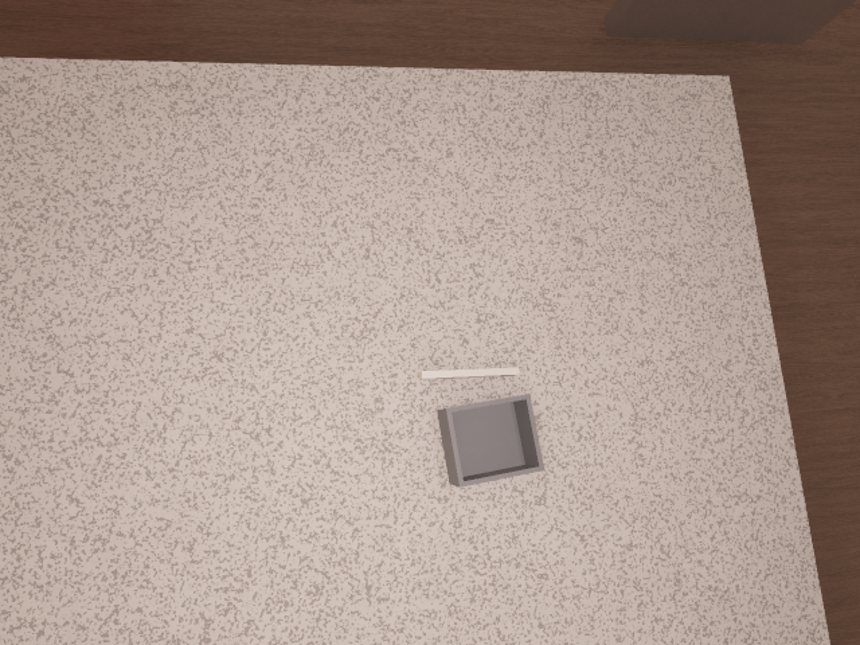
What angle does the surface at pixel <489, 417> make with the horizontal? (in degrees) 0
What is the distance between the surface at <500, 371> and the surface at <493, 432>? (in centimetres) 7.1
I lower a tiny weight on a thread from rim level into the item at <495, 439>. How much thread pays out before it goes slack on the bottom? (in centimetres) 4.7
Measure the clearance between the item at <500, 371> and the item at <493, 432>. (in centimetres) 2.5
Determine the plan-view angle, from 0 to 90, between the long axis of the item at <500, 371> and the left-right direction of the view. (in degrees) 3
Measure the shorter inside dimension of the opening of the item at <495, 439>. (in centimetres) 7.4
